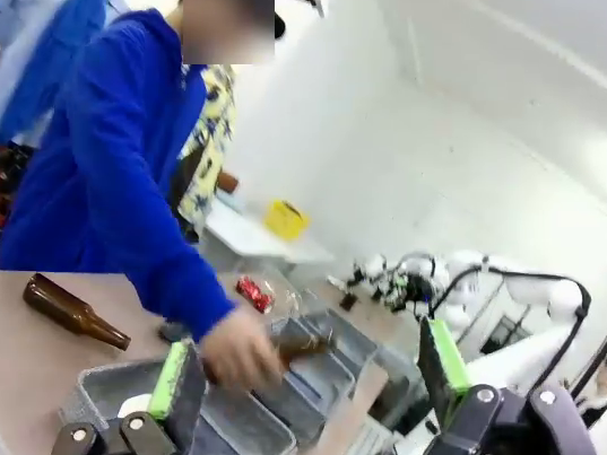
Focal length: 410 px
Pixel (522, 374) has a depth from the camera of 0.90 m.
Relative to the camera, pixel (330, 321) is deeper than pixel (254, 314) by 0.18 m.
Relative to the camera, pixel (315, 288) sits at a depth of 2.41 m.
In this image, the depth of pixel (532, 72) is roughly 2.32 m.
The range from the camera to pixel (382, 1) is 2.69 m.
In camera coordinates, pixel (80, 353) has a depth of 0.55 m.
